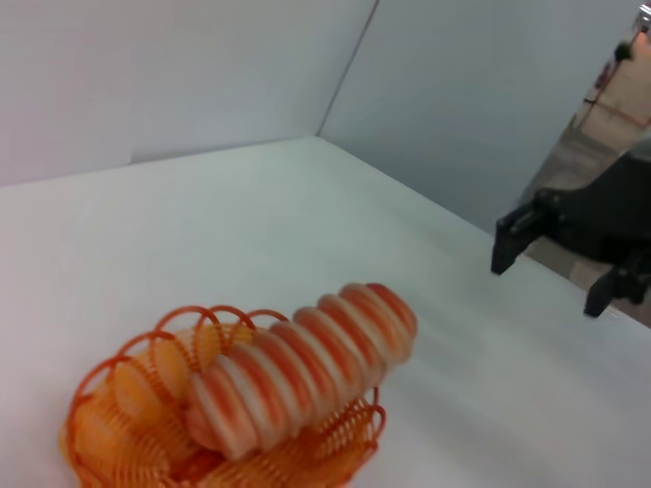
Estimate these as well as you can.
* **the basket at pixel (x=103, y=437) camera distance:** 29.4cm
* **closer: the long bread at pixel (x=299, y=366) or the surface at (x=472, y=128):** the long bread at pixel (x=299, y=366)
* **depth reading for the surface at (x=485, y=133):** 86.0cm
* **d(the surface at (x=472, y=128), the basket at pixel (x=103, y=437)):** 69.6cm
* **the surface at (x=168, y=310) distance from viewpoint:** 42.4cm
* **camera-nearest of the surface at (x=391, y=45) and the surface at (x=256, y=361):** the surface at (x=256, y=361)
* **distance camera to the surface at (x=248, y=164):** 71.2cm
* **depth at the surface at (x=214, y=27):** 58.0cm
